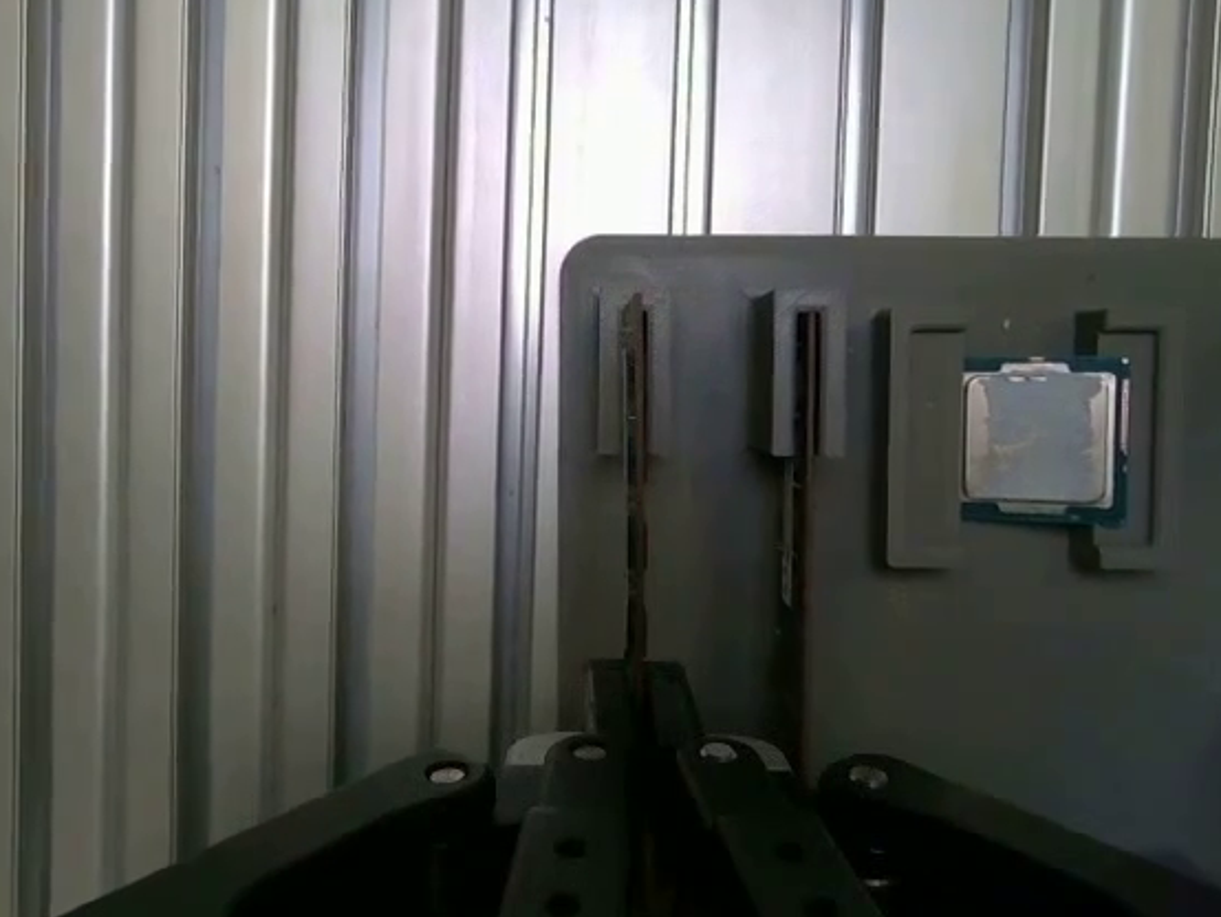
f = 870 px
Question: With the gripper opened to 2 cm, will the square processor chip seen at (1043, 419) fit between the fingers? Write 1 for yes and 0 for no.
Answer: 0

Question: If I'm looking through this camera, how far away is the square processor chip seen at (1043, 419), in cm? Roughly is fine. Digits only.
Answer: 19

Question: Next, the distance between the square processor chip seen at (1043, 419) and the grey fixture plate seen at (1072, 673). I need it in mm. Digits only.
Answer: 61

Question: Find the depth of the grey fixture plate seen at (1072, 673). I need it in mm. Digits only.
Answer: 201

